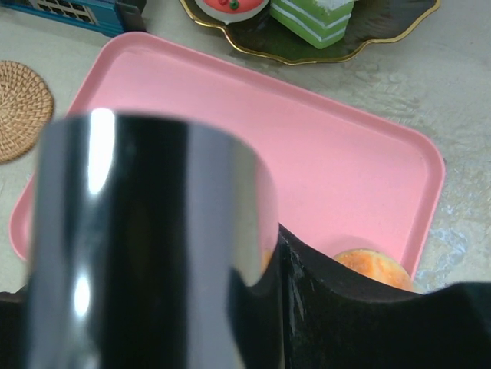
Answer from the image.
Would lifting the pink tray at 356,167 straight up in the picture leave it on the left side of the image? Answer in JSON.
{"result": "no"}
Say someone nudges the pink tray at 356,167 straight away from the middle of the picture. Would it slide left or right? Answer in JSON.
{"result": "right"}
